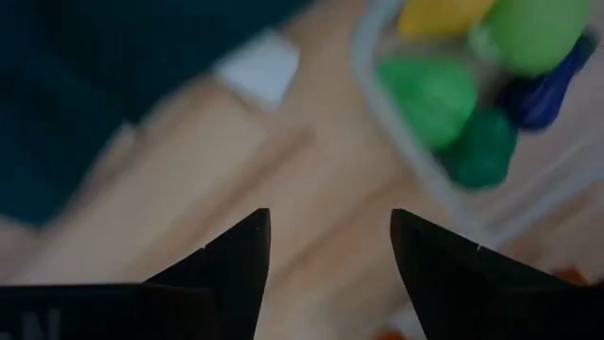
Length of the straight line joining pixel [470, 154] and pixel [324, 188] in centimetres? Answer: 9.8 cm.
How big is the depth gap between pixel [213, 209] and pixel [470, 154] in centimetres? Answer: 3.3 cm.
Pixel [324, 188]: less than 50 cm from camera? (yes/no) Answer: Yes.
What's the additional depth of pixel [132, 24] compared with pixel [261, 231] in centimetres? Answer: 6.3 cm.
